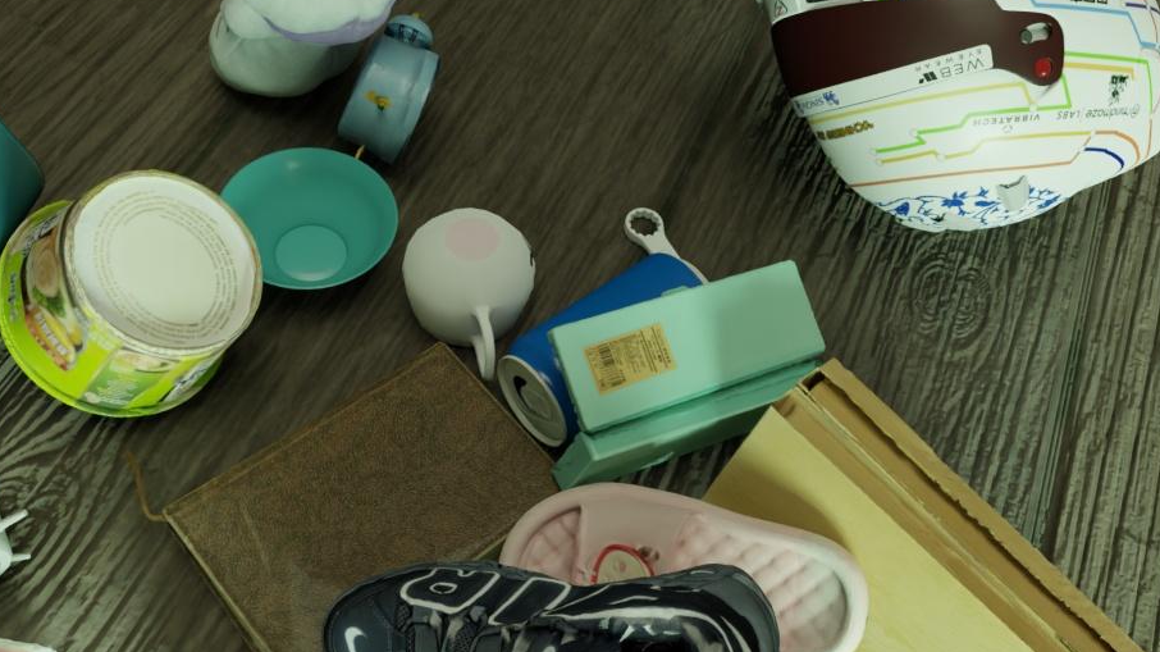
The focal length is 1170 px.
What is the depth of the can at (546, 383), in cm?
79.6
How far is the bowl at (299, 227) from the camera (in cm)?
82.4
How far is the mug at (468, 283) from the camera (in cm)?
80.2
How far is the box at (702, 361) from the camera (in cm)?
75.5
